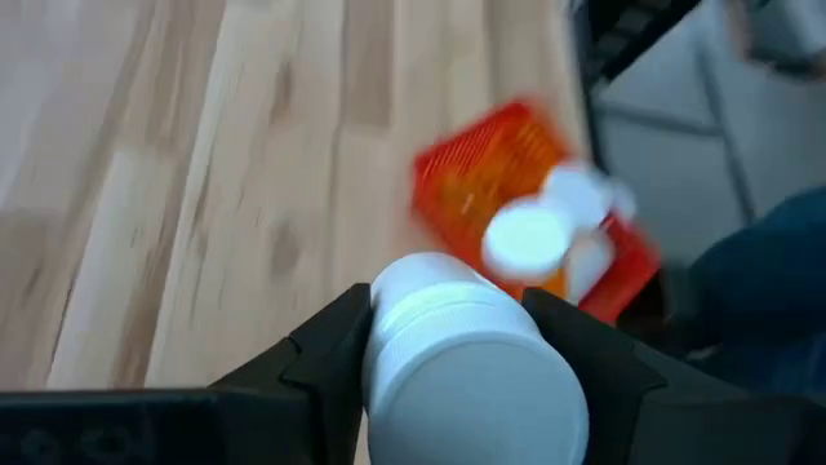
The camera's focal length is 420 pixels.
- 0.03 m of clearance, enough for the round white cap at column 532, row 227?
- No.
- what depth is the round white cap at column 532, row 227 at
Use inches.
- 8.7 in.
